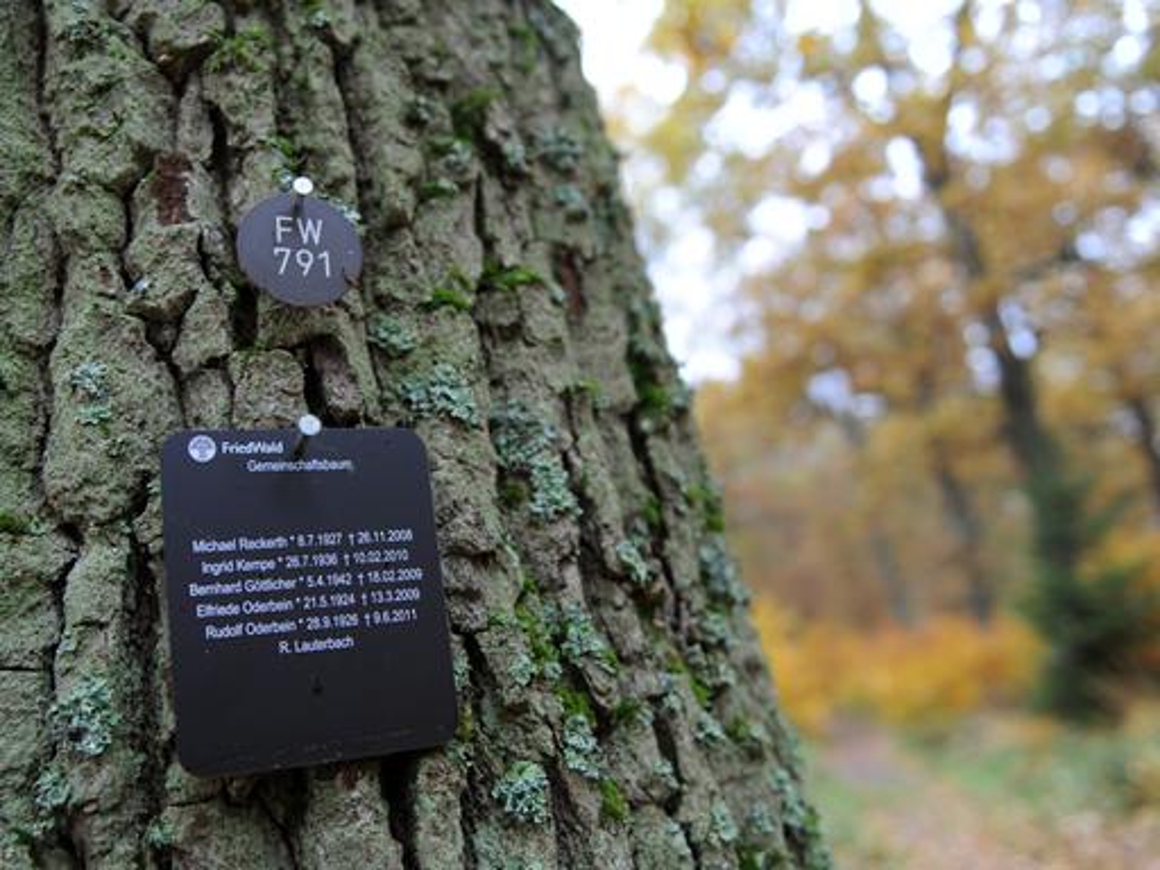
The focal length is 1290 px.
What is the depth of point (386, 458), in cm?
40.7
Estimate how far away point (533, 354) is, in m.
0.435
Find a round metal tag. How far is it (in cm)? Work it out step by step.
Position in the image: (300, 250)
Edges: (241, 225), (356, 275)
Span in pixels = √((356 − 241)² + (275 − 225)²) = 125 px
Real span ≈ 4.0 cm
Distance from the camera = focal length × real span / span in pixels = 1290 × 4.0 / 125 = 41.3 cm
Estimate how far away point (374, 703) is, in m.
0.396
